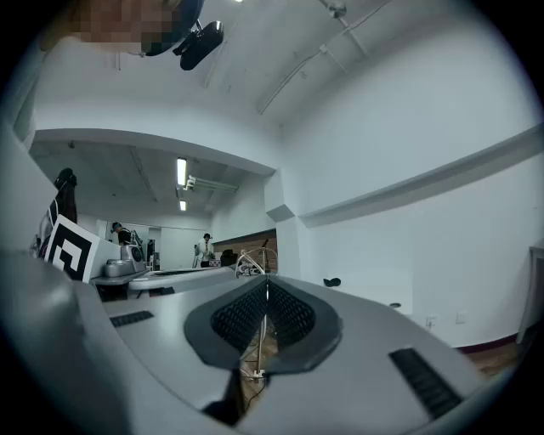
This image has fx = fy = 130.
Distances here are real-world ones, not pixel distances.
Between point 358,144 and point 171,191, what's the distance? Roughly is fine. Spell it out.
Six hundred eighteen centimetres

How far does point 164,237 lie from the point of view of this shot? Roughly is fine. Spell it out.
Five hundred five centimetres

From point 200,247, how far is point 210,113? Roughly is fine. Spell it out.
Three hundred fifty-two centimetres

How far away does point 358,144 sit from the point where this was shot? Roughly is fine. Spell it out.
Ninety-nine centimetres

Need the farther of point 171,191 and point 329,146 from the camera.
Point 171,191

From the camera, how far is point 256,243? Roughly is fine. Spell it out.
Two hundred seventy-seven centimetres

Depth check: which is nearer the camera, point 210,113 or point 200,247?
Point 210,113

I'd like to know the distance between point 164,237 and point 256,243. Roughly is fine. Spell it out.
Five hundred thirty-two centimetres

